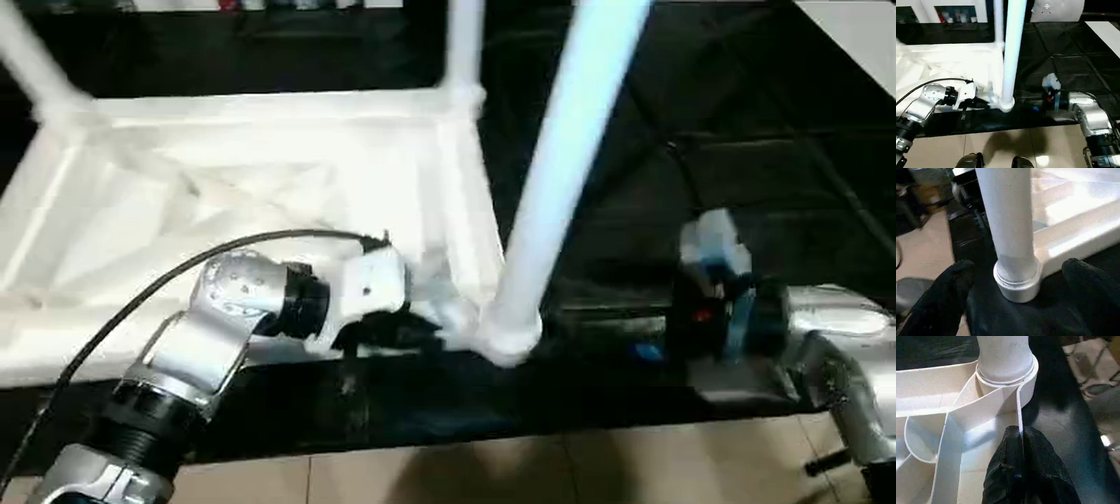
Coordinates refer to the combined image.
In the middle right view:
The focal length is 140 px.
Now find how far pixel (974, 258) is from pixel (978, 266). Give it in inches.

around 0.9 inches

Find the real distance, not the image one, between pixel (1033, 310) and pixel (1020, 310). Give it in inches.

around 0.6 inches

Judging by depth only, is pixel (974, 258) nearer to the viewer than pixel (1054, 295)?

no

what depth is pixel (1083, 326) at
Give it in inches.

around 5.7 inches

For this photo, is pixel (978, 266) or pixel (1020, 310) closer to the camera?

pixel (1020, 310)

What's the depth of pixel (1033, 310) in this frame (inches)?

around 6.4 inches

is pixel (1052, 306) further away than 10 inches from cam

no

